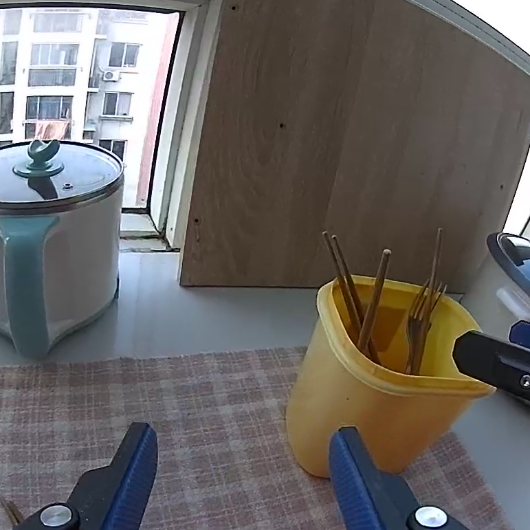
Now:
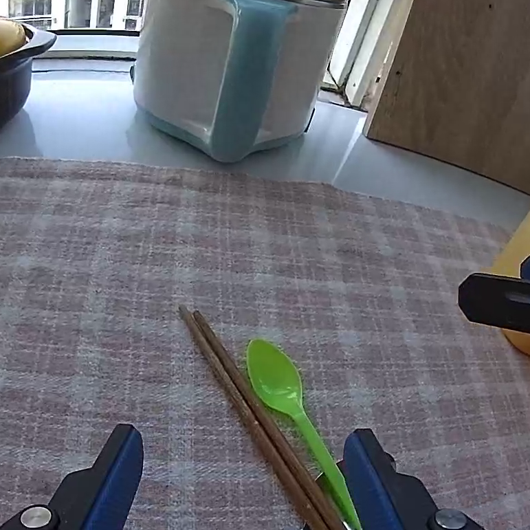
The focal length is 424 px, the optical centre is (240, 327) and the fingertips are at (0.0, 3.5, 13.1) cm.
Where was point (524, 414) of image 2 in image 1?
out of view
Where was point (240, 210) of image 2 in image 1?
[48, 402]
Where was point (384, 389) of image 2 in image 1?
out of view
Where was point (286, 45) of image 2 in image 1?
[55, 254]
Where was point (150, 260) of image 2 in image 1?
out of view
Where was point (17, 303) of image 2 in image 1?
out of view
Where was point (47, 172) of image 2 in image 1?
out of view
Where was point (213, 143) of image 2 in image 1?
[18, 348]
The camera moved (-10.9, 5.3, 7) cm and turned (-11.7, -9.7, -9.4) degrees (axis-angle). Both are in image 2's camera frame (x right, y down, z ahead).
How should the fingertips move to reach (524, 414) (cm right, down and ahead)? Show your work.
Same point in image 1: out of view, so can't triangulate
Depth ≈ 24.5 cm
Right of the camera ≈ 20.0 cm
Down from the camera ≈ 6.1 cm
Offset = (right, down, depth) - fingertips = (20.0, 6.1, 24.5) - (0.0, 3.5, 13.1) = (20.0, 2.6, 11.4) cm
Between the fingers? no
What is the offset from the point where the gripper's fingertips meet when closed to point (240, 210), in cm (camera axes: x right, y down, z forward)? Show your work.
Same point in image 1: (48, 402)
Lens distortion: too large to triangulate
Depth ≈ 29.4 cm
Right of the camera ≈ 0.1 cm
Down from the camera ≈ -8.4 cm
Offset = (right, down, depth) - fingertips = (0.1, -8.4, 29.4) - (0.0, 3.5, 13.1) = (0.1, -11.9, 16.3) cm
Between the fingers? no
